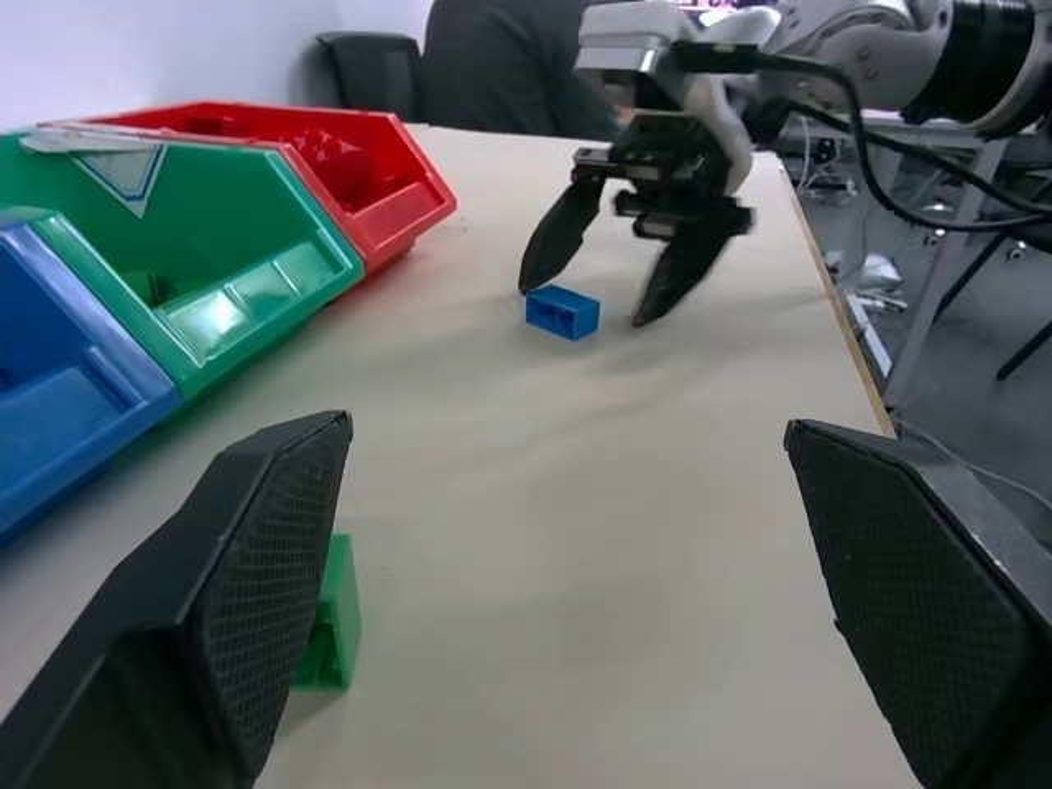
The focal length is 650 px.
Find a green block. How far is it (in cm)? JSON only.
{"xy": [326, 664], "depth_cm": 15.2}
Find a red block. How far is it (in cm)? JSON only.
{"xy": [359, 160], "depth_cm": 36.8}
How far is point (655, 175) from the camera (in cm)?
30.9
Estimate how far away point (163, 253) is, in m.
0.32
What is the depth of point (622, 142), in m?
0.32
